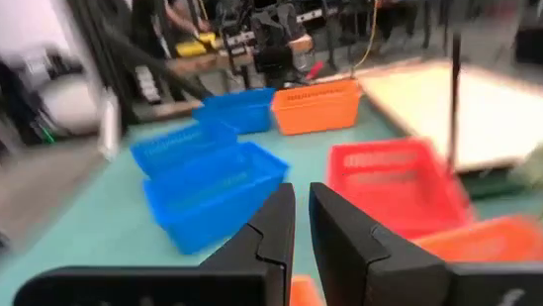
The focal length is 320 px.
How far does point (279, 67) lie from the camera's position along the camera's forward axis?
718 mm

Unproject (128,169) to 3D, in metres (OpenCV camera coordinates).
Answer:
(-0.256, 0.030, 0.579)

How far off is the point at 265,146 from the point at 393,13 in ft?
14.27

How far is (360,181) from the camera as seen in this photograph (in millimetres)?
388

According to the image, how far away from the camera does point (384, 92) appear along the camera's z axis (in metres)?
0.56

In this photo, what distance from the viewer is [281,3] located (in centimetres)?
53.8

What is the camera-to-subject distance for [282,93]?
635 mm

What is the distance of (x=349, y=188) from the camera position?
15.15 inches

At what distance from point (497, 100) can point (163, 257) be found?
1.592 ft

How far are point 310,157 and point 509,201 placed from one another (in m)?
0.25

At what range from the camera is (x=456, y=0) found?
4254mm

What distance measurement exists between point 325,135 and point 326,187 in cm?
46.2

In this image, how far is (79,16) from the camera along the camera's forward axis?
661 mm

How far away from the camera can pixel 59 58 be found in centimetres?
87.7

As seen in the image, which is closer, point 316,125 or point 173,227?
point 173,227

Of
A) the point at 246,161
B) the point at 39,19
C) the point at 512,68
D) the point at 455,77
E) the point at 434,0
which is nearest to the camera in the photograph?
the point at 455,77

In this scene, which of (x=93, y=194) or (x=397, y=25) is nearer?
(x=93, y=194)

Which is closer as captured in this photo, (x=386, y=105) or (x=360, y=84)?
(x=386, y=105)

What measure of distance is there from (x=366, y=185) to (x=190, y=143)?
0.32 meters

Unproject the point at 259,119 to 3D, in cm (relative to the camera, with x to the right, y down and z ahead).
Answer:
(-2.2, -6.4, 61.0)

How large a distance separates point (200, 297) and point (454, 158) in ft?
1.13

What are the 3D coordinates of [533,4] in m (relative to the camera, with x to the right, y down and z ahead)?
(3.107, -1.758, 3.706)

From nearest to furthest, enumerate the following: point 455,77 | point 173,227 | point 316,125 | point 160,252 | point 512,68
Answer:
point 455,77, point 173,227, point 160,252, point 316,125, point 512,68
